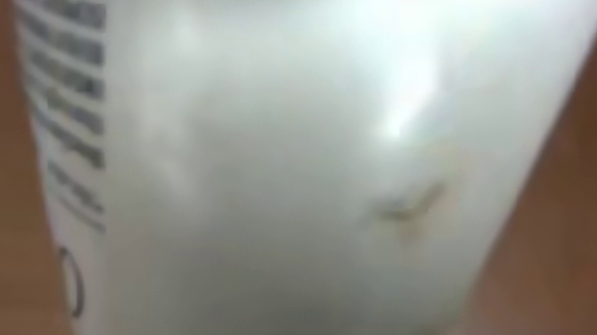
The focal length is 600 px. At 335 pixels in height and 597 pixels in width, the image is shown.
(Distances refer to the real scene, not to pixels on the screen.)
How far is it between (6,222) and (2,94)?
6.3 cm

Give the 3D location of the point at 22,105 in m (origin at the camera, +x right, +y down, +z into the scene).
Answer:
(-0.135, -0.031, 0.276)

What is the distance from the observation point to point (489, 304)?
347 mm

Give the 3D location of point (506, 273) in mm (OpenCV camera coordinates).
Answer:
(114, 60, 348)

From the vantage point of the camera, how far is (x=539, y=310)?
1.166 feet

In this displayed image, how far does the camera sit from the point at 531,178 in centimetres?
34.6

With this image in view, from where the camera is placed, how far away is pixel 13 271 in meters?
0.281

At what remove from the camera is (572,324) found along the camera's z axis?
0.361 metres

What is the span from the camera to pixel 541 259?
13.88 inches

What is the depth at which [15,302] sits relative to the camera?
282 mm

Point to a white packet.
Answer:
[277, 187]

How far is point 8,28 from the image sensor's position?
0.890 ft

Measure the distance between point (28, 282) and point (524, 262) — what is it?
0.884 feet
